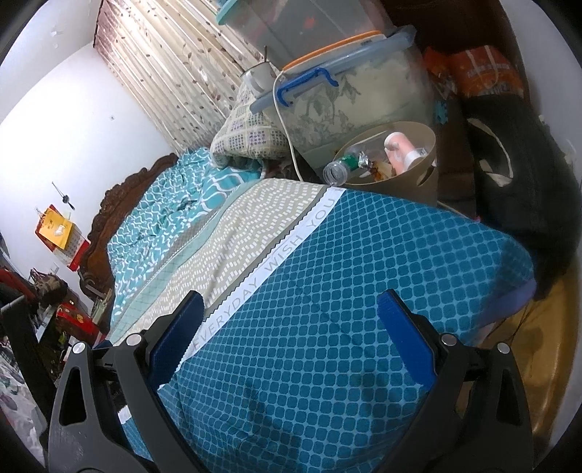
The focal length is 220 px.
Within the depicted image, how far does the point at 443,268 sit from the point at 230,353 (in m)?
0.245

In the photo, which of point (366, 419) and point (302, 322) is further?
point (302, 322)

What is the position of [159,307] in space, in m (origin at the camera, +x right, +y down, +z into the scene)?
(-0.314, 0.177, 0.452)

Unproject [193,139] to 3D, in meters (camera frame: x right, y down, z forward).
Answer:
(-0.968, -0.944, 1.948)

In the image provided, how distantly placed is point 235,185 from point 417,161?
634 mm

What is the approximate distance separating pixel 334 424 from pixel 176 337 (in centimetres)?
13.9

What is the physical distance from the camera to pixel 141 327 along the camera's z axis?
0.450 metres

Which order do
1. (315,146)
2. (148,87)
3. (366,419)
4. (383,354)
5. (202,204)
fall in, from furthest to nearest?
(148,87), (202,204), (315,146), (383,354), (366,419)

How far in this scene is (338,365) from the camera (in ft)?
0.532

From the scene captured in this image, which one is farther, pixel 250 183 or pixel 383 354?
pixel 250 183

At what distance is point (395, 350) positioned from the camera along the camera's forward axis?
143 mm

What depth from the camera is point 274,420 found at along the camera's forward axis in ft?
0.491

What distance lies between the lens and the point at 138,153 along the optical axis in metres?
1.922

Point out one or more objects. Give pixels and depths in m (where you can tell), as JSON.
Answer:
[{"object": "tan round trash bin", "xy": [426, 178], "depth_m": 0.314}, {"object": "dark bag", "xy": [516, 174]}, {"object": "pink-and-white packet", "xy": [398, 147], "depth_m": 0.318}, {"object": "empty clear plastic bottle", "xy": [336, 169]}, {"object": "foil wrapper", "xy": [363, 158], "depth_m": 0.337}]

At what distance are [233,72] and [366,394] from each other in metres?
1.582

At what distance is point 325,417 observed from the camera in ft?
0.433

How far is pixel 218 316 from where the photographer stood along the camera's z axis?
301 millimetres

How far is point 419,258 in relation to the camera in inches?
7.19
